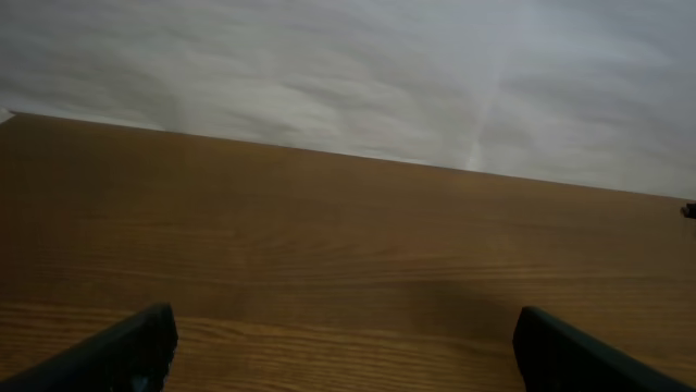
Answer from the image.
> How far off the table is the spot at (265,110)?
It's 2.4 in up.
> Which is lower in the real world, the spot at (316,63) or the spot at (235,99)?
The spot at (235,99) is lower.
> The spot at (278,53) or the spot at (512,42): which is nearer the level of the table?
The spot at (278,53) is lower.
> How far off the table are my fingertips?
I'd estimate 6.9 in.
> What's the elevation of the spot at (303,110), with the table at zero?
Its height is 2.8 in.
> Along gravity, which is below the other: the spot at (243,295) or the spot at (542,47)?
The spot at (243,295) is lower.
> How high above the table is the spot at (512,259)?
Its height is 0.0 in.
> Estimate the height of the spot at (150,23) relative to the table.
Its height is 6.9 in.
